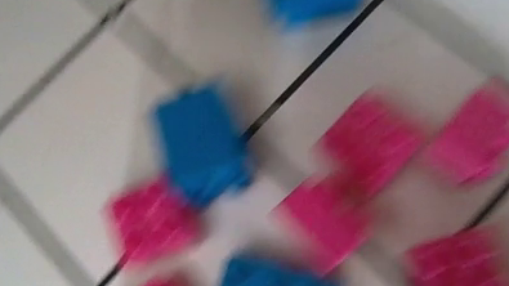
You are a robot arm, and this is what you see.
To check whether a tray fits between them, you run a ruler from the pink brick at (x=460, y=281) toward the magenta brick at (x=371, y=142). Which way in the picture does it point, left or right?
left
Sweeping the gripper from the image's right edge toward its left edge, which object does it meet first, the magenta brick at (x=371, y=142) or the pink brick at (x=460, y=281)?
the pink brick
